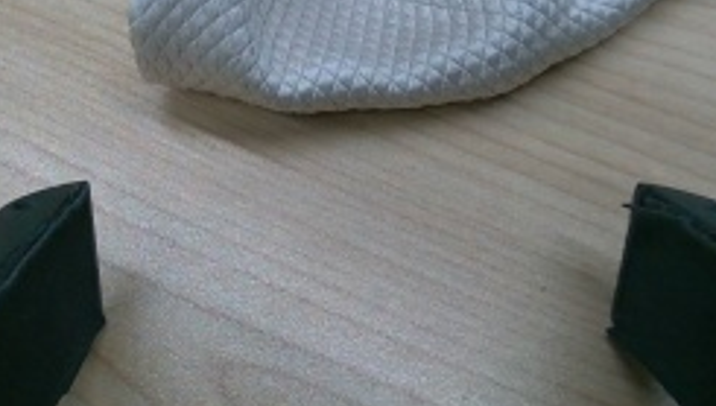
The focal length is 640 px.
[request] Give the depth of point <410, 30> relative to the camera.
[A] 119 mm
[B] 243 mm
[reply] [A] 119 mm
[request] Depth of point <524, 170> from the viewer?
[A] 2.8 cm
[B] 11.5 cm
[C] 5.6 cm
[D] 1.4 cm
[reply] [B] 11.5 cm
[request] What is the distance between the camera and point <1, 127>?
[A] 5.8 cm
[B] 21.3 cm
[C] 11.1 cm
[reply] [C] 11.1 cm
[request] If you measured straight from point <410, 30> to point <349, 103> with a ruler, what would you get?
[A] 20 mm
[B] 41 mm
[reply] [A] 20 mm
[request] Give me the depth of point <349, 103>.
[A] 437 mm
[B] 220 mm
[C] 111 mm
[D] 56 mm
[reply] [C] 111 mm
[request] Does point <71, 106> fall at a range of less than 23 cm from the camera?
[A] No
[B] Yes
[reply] [B] Yes
